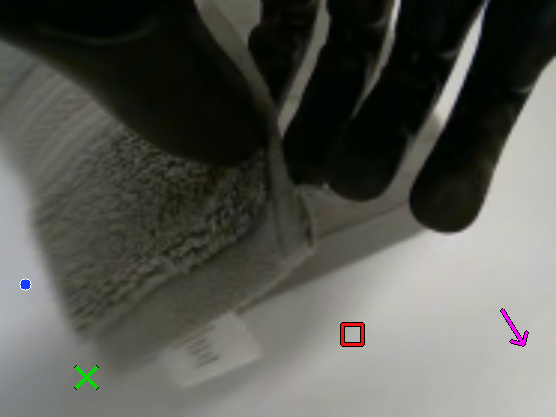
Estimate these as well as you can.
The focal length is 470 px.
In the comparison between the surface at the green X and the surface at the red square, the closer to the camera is the surface at the green X.
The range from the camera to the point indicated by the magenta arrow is 32.5 centimeters.
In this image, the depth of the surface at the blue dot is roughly 20.6 centimeters.
